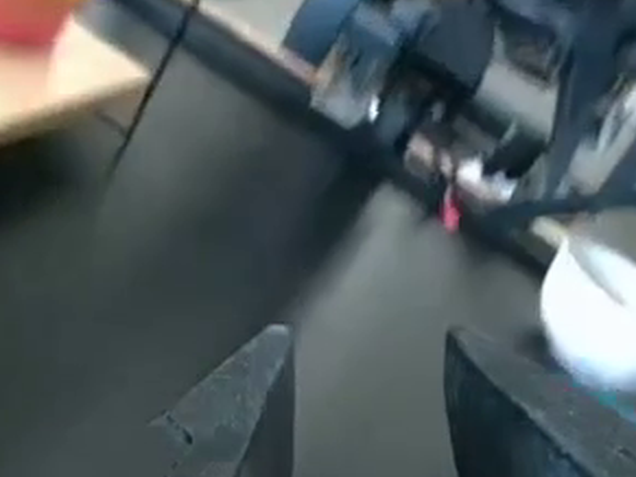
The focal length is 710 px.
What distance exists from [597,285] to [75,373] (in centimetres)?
48.2

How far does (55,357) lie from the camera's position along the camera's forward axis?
0.300m

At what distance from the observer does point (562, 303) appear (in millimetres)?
563

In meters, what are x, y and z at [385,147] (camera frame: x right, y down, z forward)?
(0.070, -0.094, 0.734)

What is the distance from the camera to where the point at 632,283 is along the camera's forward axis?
2.081ft

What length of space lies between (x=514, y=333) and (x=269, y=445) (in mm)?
525

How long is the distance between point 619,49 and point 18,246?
310 millimetres

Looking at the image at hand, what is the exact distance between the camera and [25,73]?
39.6 cm

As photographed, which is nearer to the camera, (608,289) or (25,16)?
(25,16)

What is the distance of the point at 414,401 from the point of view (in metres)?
0.412

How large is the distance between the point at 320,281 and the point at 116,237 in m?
0.140

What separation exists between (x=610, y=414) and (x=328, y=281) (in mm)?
403

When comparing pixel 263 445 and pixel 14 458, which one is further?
pixel 14 458

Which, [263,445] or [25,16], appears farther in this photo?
[25,16]

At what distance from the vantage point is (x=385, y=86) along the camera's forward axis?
72.8 cm

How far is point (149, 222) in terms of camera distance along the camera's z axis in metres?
0.422

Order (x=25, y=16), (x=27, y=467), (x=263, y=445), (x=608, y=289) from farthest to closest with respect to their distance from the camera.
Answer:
(x=608, y=289), (x=25, y=16), (x=27, y=467), (x=263, y=445)

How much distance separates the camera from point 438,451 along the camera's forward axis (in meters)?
0.385

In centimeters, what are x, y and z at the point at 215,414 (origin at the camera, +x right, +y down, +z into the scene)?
(-1.1, 1.8, 7.5)

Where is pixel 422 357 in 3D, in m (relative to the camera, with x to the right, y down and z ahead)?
(0.068, 0.077, 0.462)

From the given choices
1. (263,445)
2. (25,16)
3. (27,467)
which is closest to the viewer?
(263,445)

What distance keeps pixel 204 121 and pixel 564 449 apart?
0.552 metres

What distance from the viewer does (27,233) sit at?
360 mm
